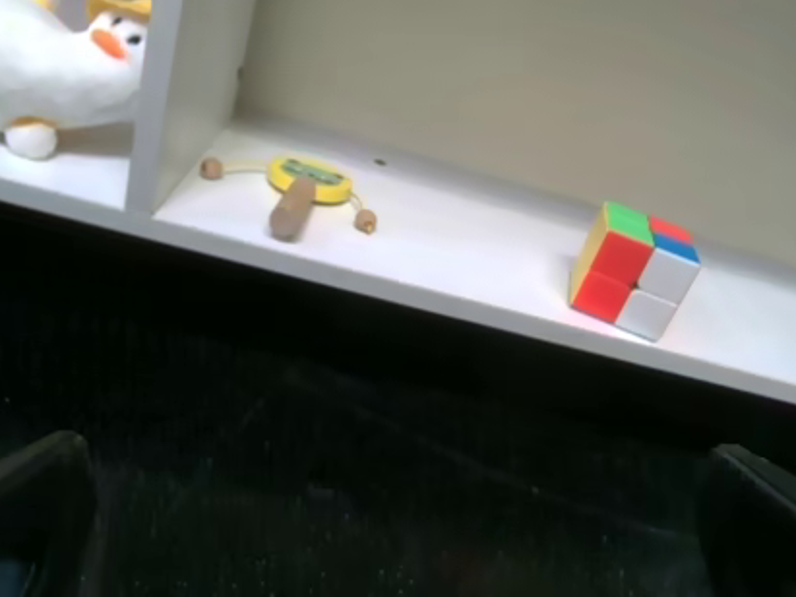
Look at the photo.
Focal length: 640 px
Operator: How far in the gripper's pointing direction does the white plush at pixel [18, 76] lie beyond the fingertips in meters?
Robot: 0.219 meters.
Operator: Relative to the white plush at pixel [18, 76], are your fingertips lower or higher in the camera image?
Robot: Lower.
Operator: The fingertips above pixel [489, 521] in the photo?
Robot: Yes.
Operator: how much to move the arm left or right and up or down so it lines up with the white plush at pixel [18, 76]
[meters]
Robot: Left 0.179 meters / up 0.008 meters.
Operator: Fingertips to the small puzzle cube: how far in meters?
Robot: 0.257 meters.
